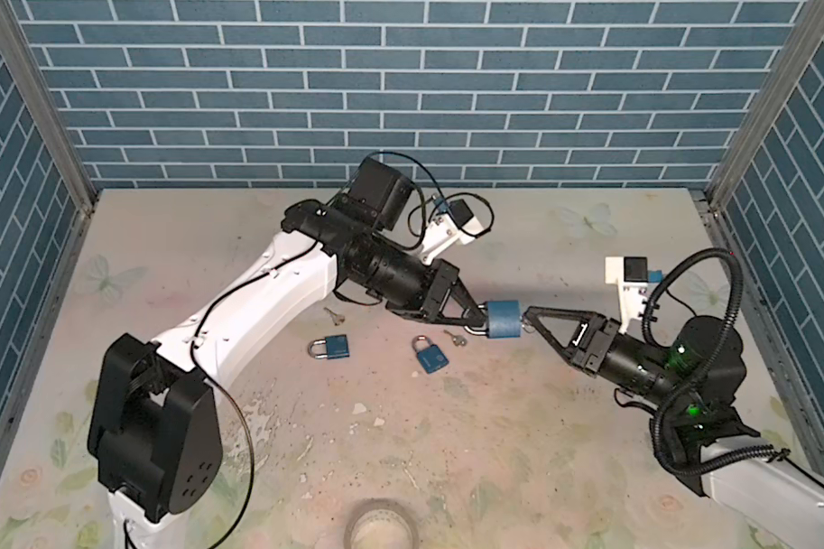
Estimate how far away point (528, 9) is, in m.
0.983
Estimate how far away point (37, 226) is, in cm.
112.0
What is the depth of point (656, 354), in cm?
72.5
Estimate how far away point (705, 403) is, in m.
0.655
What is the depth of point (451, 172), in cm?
124.2
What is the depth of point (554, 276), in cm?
112.4
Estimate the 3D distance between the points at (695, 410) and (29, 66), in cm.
104.1
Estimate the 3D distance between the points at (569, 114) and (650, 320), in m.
0.497
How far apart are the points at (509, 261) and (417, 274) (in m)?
0.445
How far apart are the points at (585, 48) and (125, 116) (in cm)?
76.9
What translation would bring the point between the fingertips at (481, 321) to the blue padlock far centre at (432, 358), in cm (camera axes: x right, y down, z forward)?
-4.0, 7.8, 21.6
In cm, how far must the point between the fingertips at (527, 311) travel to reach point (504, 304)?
2.9
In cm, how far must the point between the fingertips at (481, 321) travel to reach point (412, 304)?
10.5
